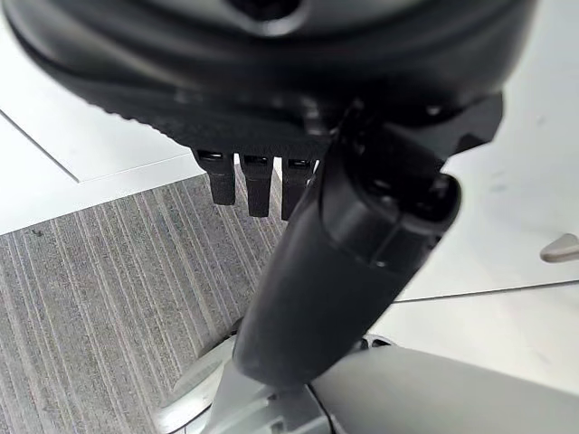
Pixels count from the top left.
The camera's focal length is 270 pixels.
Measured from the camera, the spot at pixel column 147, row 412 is 0.525 metres away.
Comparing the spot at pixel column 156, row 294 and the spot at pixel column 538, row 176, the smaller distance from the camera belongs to the spot at pixel column 538, row 176.
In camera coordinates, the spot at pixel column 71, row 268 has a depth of 0.557 metres.
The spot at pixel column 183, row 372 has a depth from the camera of 0.549 metres.
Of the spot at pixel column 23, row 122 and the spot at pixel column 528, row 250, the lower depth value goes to the spot at pixel column 528, row 250.
